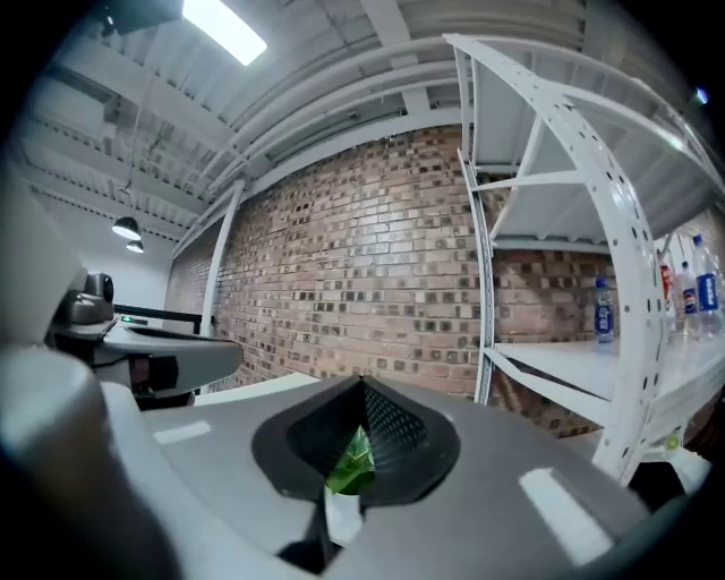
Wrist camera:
What depth does the camera see the spot at (309, 237) at?
A: 4.379 metres B: 1.032 metres C: 2.126 metres D: 9.021 metres
B
distance from camera to the spot at (454, 257)?
A: 0.666 metres B: 1.425 metres
A
In this picture, how far from the camera is the spot at (276, 295)?
A: 1.061 metres B: 0.526 metres
A
Range to the spot at (258, 274)?
A: 1.197 metres B: 0.610 metres
A
How much distance separates the camera from the spot at (272, 298)?
A: 1.077 metres B: 0.565 metres
A
Please report the distance between the lens and the spot at (271, 293).
A: 0.630 metres B: 1.090 metres
B
